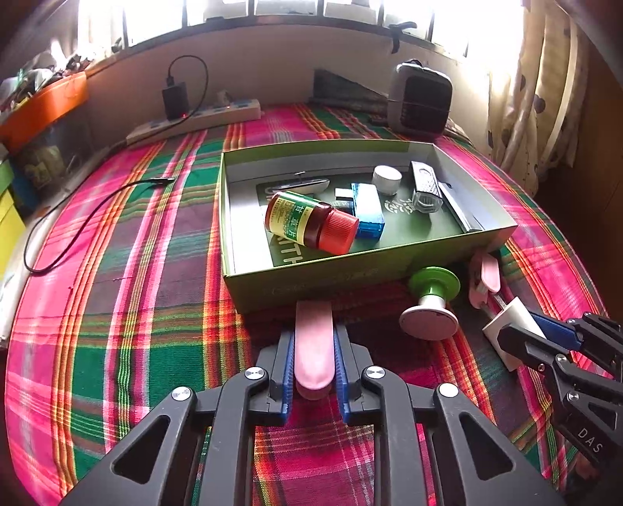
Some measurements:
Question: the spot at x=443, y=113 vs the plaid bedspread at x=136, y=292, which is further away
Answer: The spot at x=443, y=113 is farther.

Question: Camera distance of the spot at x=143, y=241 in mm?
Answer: Looks like 167 millimetres.

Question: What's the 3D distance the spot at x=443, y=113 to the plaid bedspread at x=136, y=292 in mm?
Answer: Best guess: 481 millimetres.

